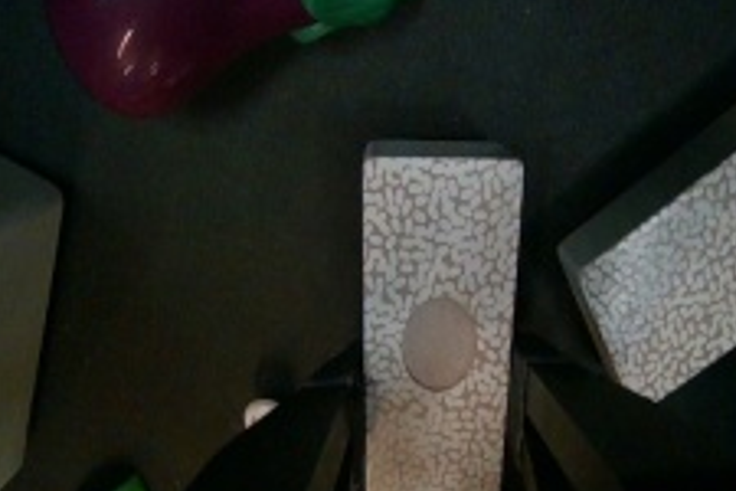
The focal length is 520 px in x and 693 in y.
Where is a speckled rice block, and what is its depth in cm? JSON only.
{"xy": [433, 322], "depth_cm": 12.3}
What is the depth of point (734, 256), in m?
0.128
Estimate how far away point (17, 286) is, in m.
0.138
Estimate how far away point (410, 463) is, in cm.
13.2
